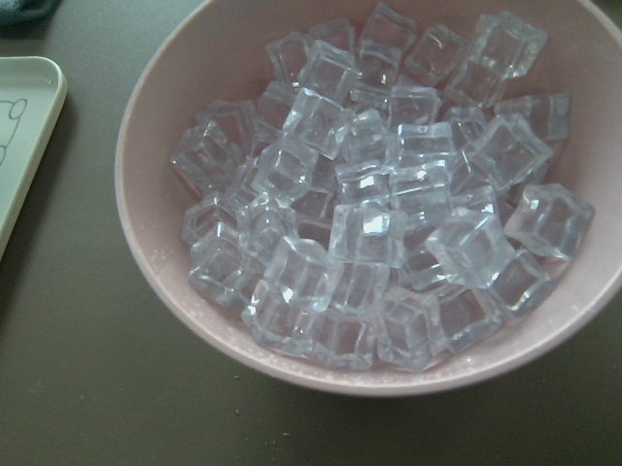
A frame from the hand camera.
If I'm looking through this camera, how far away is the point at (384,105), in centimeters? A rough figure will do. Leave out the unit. 22
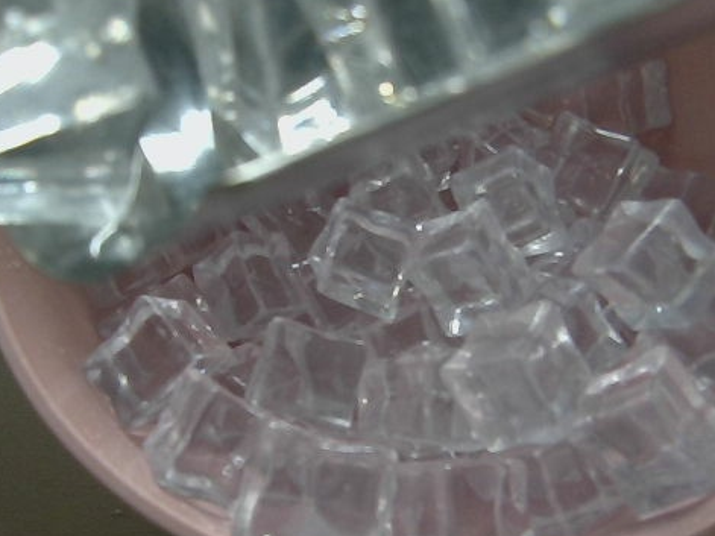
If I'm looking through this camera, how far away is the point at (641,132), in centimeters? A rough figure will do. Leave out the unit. 21
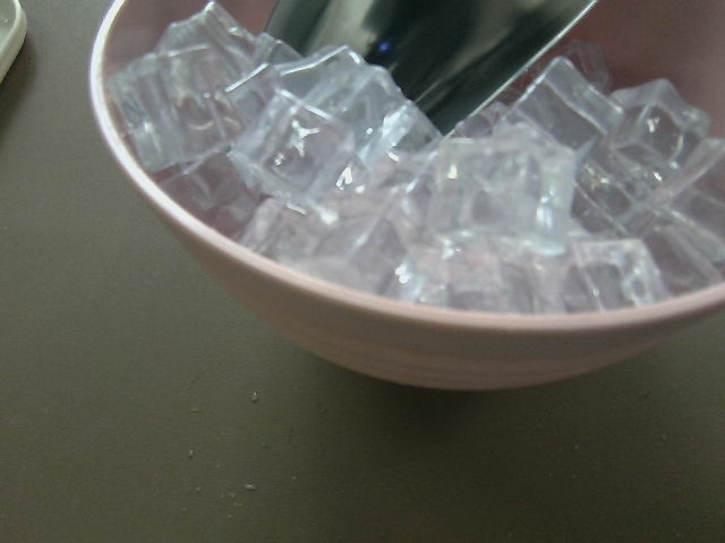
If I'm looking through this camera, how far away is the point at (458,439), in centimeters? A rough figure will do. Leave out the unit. 21
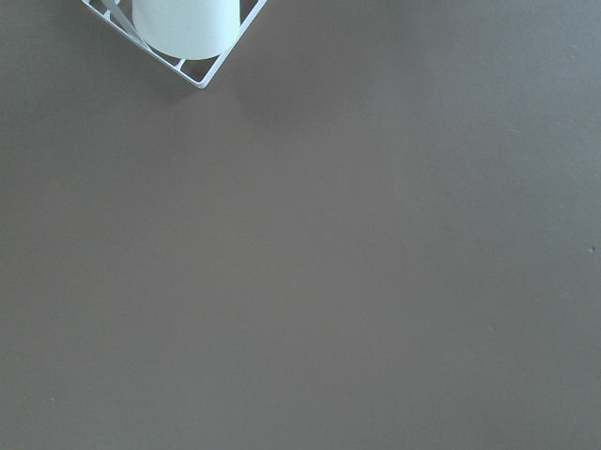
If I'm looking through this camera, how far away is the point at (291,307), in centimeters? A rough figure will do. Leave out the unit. 41
